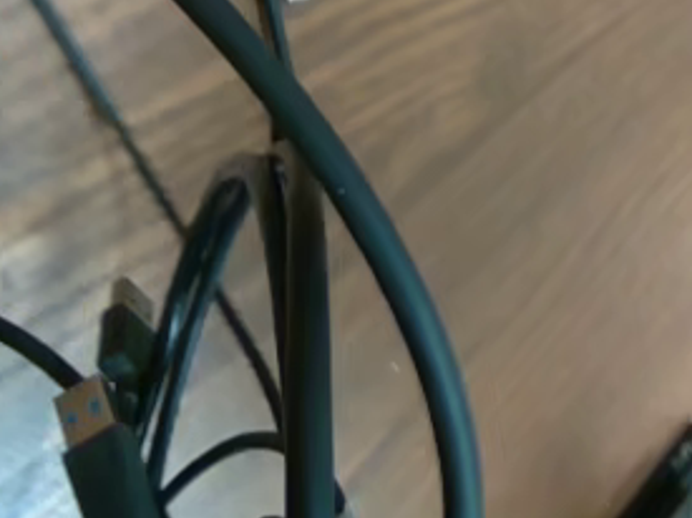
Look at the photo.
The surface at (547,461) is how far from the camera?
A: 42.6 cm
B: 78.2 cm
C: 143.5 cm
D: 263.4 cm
A

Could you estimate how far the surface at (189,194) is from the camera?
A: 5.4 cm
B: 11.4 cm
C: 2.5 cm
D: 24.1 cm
D

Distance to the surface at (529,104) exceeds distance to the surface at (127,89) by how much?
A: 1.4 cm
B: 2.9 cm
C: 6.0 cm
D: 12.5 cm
D

